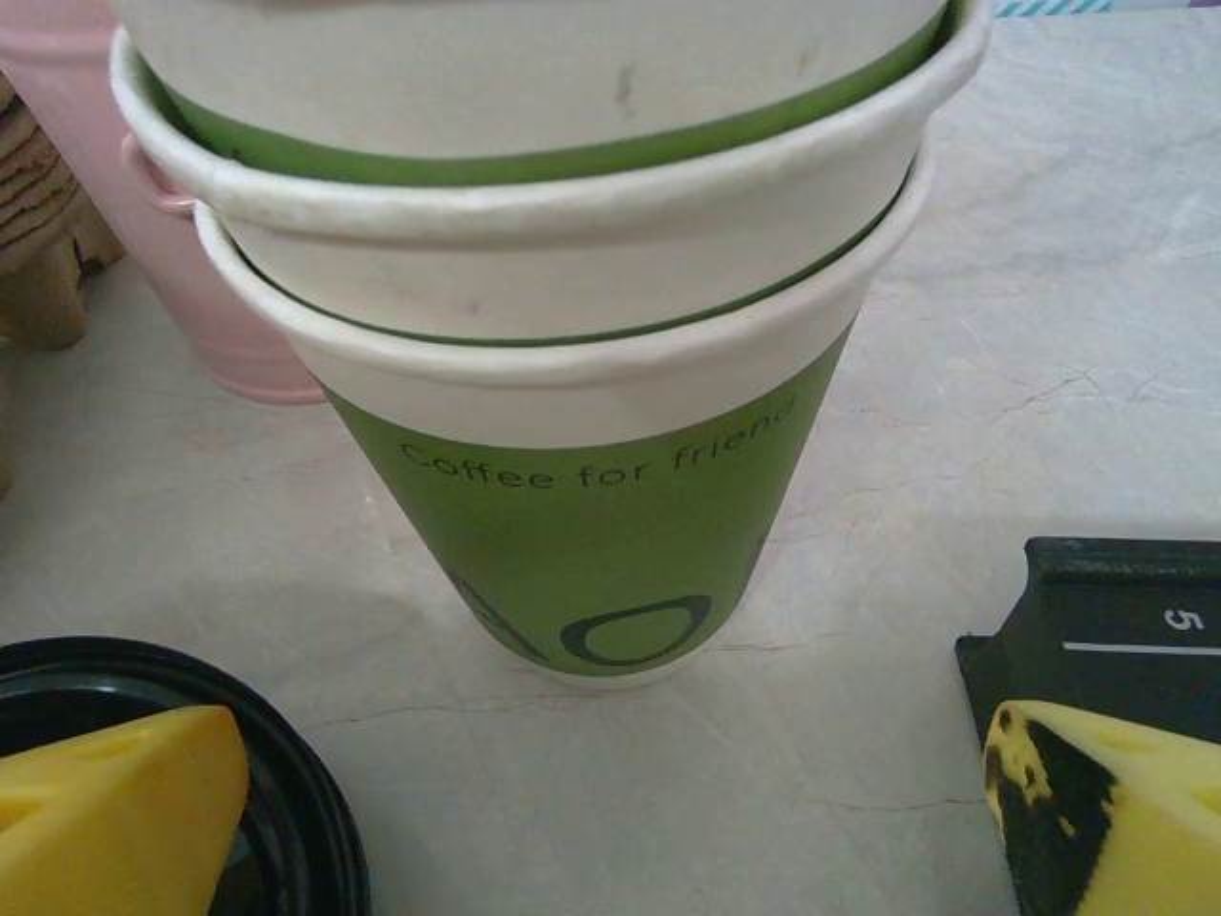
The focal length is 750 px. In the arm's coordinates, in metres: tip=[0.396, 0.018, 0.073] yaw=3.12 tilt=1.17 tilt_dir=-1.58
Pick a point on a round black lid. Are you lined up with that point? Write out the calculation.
Round black lid: at (294, 863)
Spot straight below the gripper: (627, 860)
Offset right in the picture: about -0.048 m
Offset up in the picture: about -0.007 m
Picture right, in the arm's axes = (cos(yaw), sin(yaw)) = (cos(3.12), sin(3.12)) = (-1.000, 0.022)
Picture up, in the arm's axes = (-sin(yaw), cos(yaw)) = (-0.022, -1.000)
Move = offset right * picture right + offset up * picture up = -0.048 * (-1.000, 0.022) + (-0.007) * (-0.022, -1.000) = (0.048, 0.006) m
Target = tip + move = (0.396, 0.018) + (0.048, 0.006) = (0.444, 0.024) m
Distance to move = sqrt(0.048^2 + 0.006^2) = 0.048 m
Lined up (within 0.02 m)? 0.048 >= 0.02, so no
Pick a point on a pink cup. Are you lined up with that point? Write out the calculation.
Pink cup: at (52, 39)
Spot straight below the gripper: (627, 860)
Offset right in the picture: about -0.104 m
Offset up in the picture: about 0.121 m
Picture right, in the arm's axes = (cos(yaw), sin(yaw)) = (cos(3.12), sin(3.12)) = (-1.000, 0.022)
Picture up, in the arm's axes = (-sin(yaw), cos(yaw)) = (-0.022, -1.000)
Move = offset right * picture right + offset up * picture up = -0.104 * (-1.000, 0.022) + 0.121 * (-0.022, -1.000) = (0.101, -0.123) m
Target = tip + move = (0.396, 0.018) + (0.101, -0.123) = (0.497, -0.105) m
Distance to move = sqrt(0.101^2 + (-0.123)^2) = 0.159 m
Lined up (within 0.02 m)? 0.159 >= 0.02, so no
